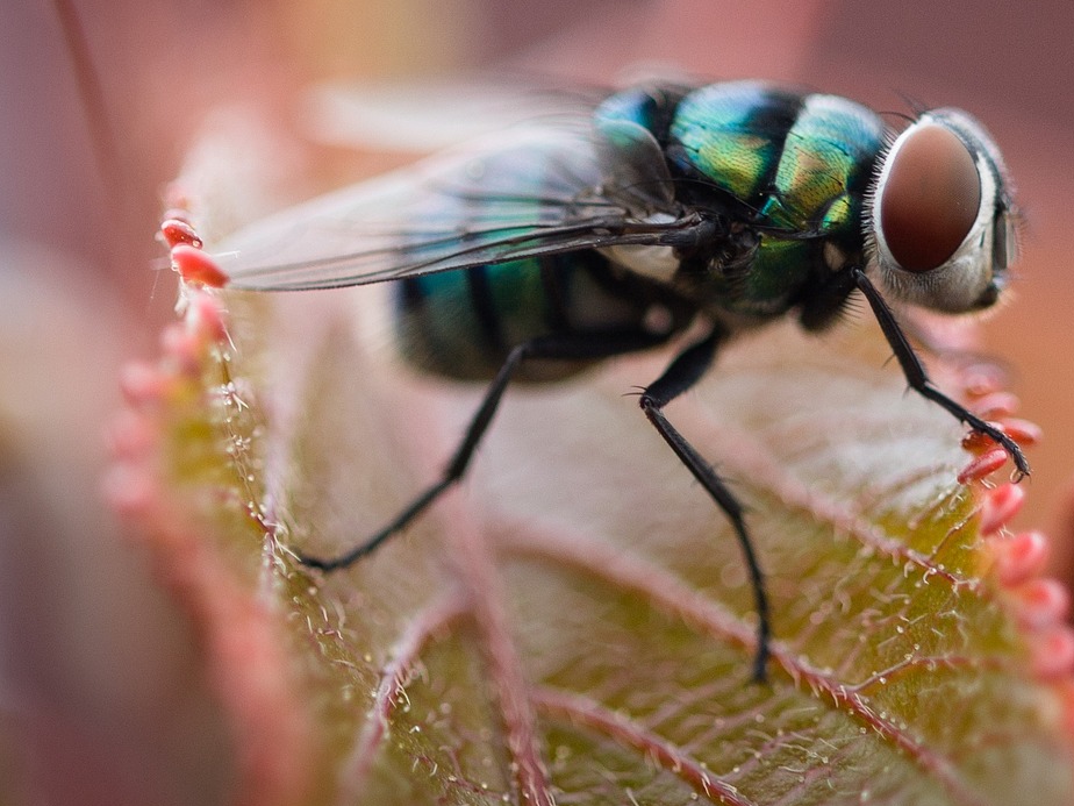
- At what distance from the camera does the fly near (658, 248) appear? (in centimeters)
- 2.9 cm
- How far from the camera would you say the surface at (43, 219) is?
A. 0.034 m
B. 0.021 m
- A
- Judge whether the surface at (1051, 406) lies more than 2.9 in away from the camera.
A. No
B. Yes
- A
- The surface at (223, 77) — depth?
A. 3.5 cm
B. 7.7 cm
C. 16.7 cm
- A
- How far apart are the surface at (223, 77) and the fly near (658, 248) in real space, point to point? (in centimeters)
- 1.0 cm
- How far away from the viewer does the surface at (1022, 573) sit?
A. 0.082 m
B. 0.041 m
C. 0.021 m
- C
